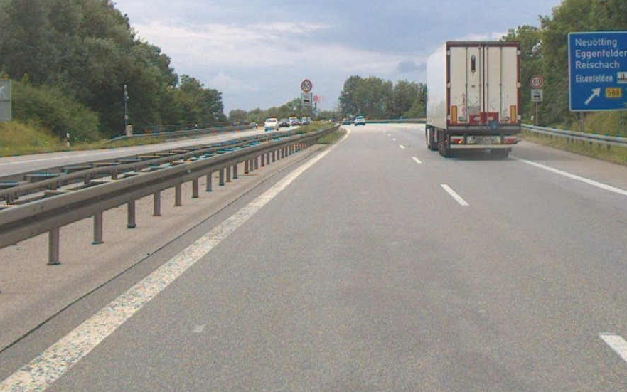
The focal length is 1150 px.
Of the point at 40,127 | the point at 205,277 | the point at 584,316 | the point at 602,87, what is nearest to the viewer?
the point at 584,316

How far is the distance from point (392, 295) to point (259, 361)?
2.82 meters

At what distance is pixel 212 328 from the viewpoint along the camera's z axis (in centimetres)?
850

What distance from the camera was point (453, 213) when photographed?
1833 centimetres

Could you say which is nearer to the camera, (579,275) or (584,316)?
(584,316)

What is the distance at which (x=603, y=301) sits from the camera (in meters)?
9.66

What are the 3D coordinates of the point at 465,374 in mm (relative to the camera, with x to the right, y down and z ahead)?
(905, 1012, 6887)

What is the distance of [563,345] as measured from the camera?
7.80 metres

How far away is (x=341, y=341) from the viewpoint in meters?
7.95

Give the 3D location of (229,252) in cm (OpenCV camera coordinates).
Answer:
(-93, 60, 1304)

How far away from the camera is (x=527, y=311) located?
917cm

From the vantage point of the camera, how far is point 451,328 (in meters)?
8.46

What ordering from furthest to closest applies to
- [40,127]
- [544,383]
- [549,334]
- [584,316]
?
1. [40,127]
2. [584,316]
3. [549,334]
4. [544,383]

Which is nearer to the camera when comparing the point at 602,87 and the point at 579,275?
the point at 579,275

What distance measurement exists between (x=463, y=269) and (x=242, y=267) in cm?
224

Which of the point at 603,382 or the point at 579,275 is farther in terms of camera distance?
the point at 579,275

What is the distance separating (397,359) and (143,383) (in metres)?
1.60

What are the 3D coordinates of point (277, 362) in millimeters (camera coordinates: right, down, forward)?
(-220, 990, 7305)

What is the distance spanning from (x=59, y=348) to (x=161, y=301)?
6.40 ft

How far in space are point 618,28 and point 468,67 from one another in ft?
82.0

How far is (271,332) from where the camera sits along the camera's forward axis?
8.27 m

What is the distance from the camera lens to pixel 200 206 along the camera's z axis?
1979cm

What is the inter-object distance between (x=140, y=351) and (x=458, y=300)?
3.11 meters
